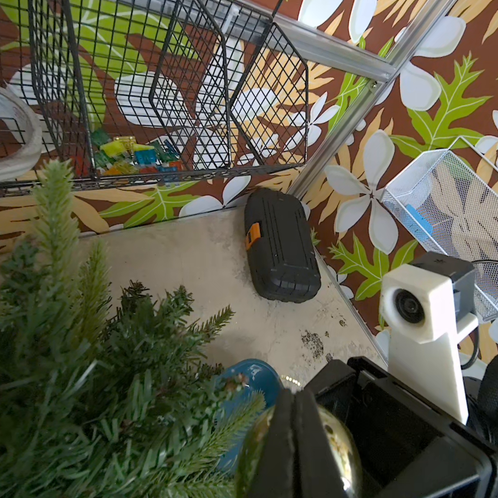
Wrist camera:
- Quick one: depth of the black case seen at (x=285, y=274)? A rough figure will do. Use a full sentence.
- From the lens, the black case seen at (x=285, y=274) is about 61 centimeters away.
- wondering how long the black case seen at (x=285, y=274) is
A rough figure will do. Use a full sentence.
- In the real world, the longest dimension of the black case seen at (x=285, y=274) is about 25 centimeters.
